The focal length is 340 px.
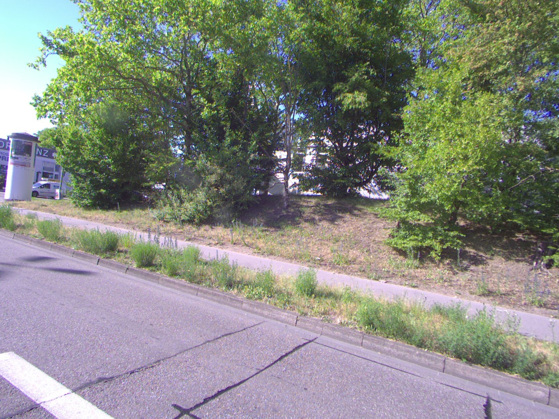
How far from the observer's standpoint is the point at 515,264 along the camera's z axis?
30.6ft

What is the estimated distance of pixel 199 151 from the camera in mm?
16113

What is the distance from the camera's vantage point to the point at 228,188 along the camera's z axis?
1373cm

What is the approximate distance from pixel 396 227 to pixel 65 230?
10.7 meters

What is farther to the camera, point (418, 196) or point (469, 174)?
point (418, 196)

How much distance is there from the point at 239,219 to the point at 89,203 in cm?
840

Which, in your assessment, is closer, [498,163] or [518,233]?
[498,163]

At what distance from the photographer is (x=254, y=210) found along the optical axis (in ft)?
48.5

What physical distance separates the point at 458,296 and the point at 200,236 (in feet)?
27.2

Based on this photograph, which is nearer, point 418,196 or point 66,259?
point 66,259

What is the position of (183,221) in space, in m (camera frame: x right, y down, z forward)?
(-3.99, 0.49, 14.13)

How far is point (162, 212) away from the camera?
14718mm

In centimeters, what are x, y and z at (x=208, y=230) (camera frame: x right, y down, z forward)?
(-276, 80, 1315)

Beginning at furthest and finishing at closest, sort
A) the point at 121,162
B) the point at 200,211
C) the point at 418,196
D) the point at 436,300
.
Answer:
the point at 121,162, the point at 200,211, the point at 418,196, the point at 436,300

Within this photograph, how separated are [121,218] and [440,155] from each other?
39.5ft

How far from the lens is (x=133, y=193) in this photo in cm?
1720

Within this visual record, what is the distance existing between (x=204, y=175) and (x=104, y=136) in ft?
18.7

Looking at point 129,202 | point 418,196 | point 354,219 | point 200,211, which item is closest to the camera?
point 418,196

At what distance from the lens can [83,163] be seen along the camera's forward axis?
16647mm

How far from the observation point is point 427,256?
1009 centimetres

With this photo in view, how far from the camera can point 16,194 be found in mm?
20166

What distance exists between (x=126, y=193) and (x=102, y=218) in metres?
3.47

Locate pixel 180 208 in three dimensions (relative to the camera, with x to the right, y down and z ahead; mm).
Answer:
(-4085, -19, 14038)
